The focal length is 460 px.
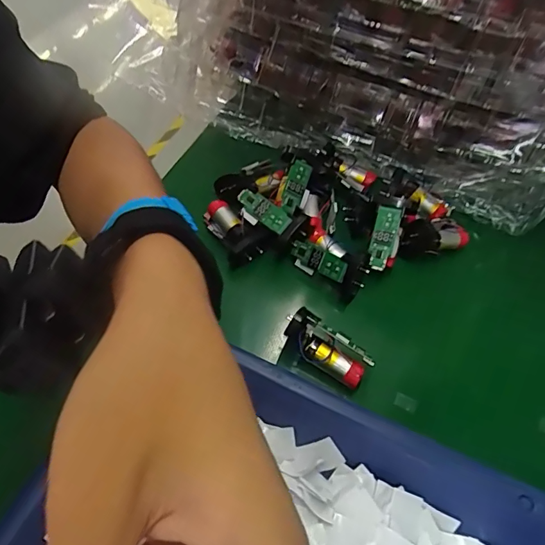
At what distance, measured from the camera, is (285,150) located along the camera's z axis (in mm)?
334

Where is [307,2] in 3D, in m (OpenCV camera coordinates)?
(0.021, -0.165, 0.277)

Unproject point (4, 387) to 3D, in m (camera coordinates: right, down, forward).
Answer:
(-0.102, 0.044, 0.172)

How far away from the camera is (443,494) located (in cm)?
22.6

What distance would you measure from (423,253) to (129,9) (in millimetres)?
388

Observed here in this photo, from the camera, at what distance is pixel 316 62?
33.3 centimetres

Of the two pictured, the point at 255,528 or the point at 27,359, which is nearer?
the point at 255,528

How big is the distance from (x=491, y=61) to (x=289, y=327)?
19.4cm

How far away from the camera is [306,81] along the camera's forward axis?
34.3 cm

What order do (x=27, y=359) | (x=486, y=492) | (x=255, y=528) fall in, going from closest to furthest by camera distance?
(x=255, y=528)
(x=27, y=359)
(x=486, y=492)

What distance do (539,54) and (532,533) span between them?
0.239m

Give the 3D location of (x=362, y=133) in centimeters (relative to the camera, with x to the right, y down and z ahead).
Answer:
(6.9, -10.9, 36.0)

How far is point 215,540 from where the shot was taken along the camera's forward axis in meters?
0.114

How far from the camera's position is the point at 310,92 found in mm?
346

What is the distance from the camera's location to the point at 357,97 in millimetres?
345

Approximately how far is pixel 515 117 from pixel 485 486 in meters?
0.215

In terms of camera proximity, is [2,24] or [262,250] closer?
[2,24]

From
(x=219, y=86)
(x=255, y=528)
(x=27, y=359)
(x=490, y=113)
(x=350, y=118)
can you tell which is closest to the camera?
(x=255, y=528)

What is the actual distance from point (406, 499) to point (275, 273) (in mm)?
155

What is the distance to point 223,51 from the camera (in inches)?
14.42

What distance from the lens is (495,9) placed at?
0.241m

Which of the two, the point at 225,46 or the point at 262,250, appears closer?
the point at 262,250

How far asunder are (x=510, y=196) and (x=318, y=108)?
15.5cm
